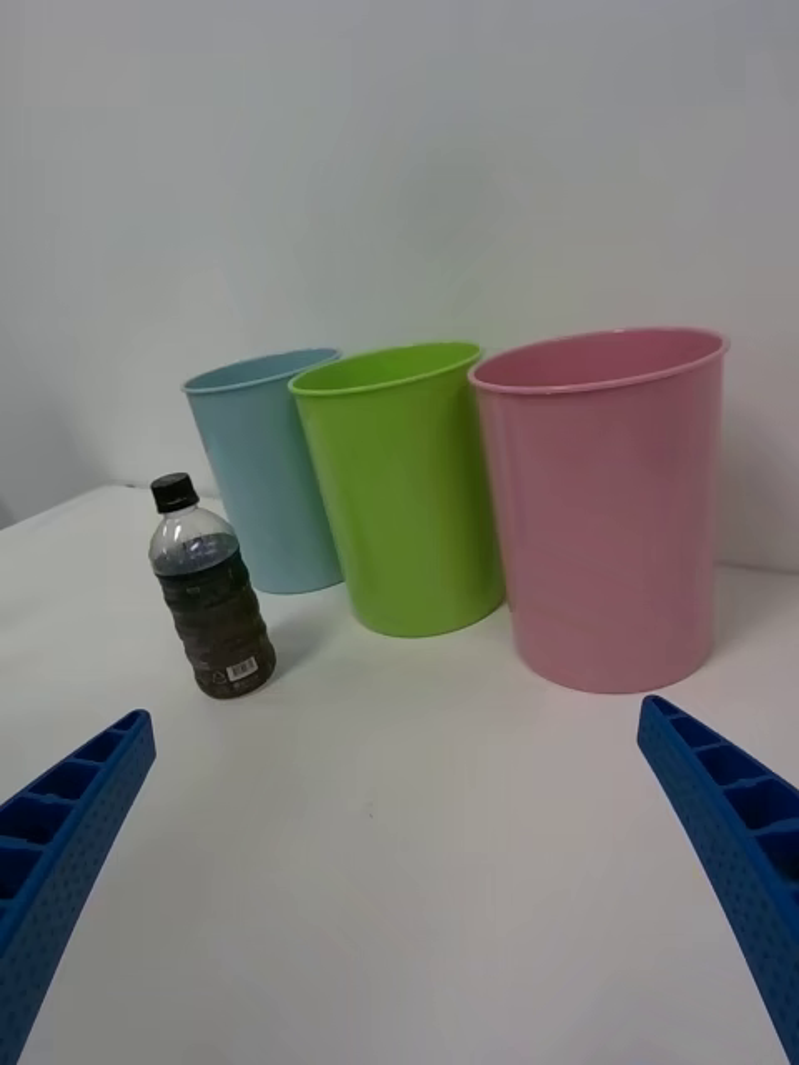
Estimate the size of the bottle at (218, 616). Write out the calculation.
True span ≈ 18.5 cm
Endpoints: (165, 477), (248, 693)
Apparent span = √((248 − 165)² + (693 − 477)²) = 231 px
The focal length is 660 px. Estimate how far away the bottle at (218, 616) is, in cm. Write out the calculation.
Depth = focal length × true span / apparent span = 660 × 18.5 / 231 = 52.9 cm
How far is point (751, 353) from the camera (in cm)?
50.0
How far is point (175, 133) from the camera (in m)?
0.727
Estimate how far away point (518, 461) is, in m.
0.413
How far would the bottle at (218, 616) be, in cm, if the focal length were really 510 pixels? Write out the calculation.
Depth = focal length × true span / apparent span = 510 × 18.5 / 231 = 40.8 cm
